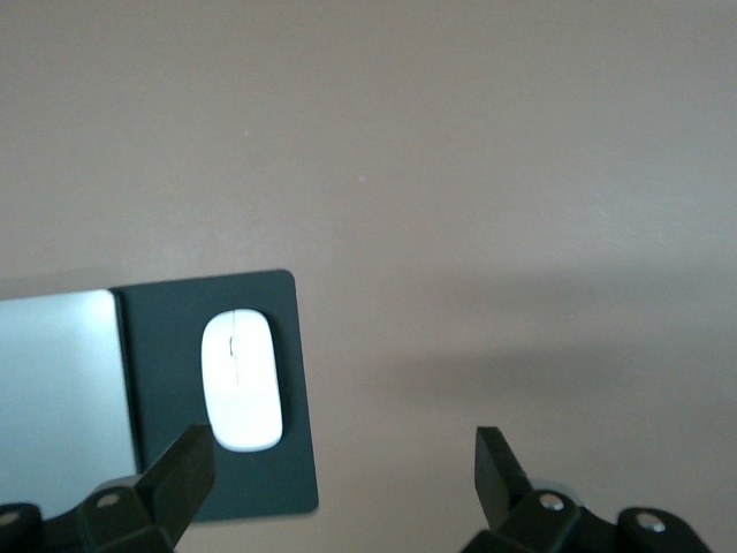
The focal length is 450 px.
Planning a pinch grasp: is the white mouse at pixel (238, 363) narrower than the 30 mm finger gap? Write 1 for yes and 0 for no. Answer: 0
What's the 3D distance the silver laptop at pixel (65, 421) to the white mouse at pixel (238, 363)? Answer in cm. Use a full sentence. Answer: The direct distance between the silver laptop at pixel (65, 421) and the white mouse at pixel (238, 363) works out to 15.2 cm.
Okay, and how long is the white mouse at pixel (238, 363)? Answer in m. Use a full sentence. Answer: The estimated length of the white mouse at pixel (238, 363) is 0.114 m.
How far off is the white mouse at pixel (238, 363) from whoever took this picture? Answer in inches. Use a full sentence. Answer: Measured from the camera, the white mouse at pixel (238, 363) is 14.0 in away.
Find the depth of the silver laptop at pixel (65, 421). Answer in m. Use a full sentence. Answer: The range from the camera to the silver laptop at pixel (65, 421) is 0.361 m.
